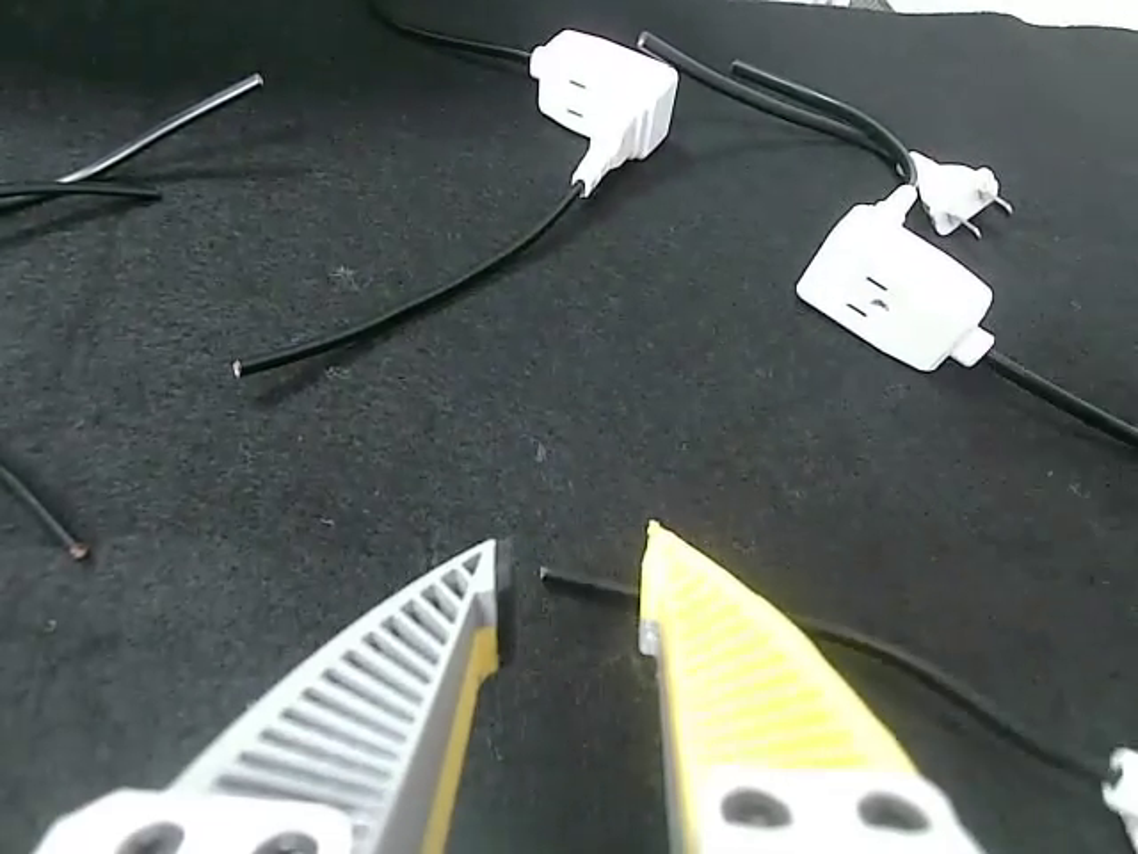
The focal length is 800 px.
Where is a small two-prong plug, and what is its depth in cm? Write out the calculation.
Position in the image: (955, 184)
Edges: (923, 206), (993, 171)
Size in the image = sqrt((993 - 923)^2 + (206 - 171)^2) = 78 px
True size ≈ 2.7 cm
Depth = focal length * true size / size in the image = 800 * 2.7 / 78 = 27.7 cm
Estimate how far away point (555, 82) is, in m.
0.292
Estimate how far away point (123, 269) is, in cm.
23.4
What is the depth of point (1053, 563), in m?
0.212
